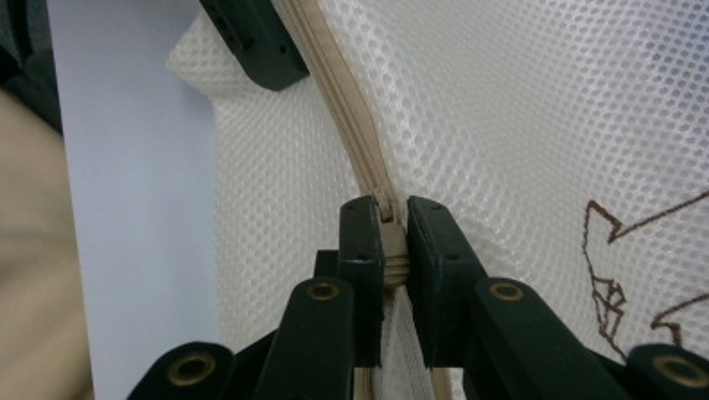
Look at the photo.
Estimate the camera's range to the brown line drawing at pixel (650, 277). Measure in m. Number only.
0.120
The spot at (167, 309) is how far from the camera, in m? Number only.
0.159
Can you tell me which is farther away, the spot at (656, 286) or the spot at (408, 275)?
spot at (656, 286)
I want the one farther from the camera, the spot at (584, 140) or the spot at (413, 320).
spot at (584, 140)
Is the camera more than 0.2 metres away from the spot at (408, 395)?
no
